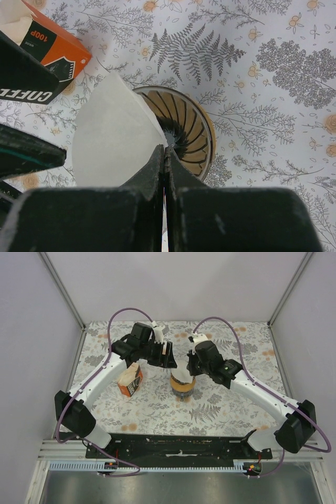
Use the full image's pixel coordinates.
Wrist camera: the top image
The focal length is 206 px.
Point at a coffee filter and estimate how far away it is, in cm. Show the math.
Location: (112, 136)
Endpoints: (73, 167), (145, 103)
Apparent size = sqrt((145 - 73)^2 + (167 - 103)^2) = 96 px
Real size: about 7.5 cm
Distance = focal length * real size / apparent size = 206 * 7.5 / 96 = 16.1 cm
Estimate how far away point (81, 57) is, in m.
0.357
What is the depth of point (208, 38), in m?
0.338
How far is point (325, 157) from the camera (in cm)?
30.1
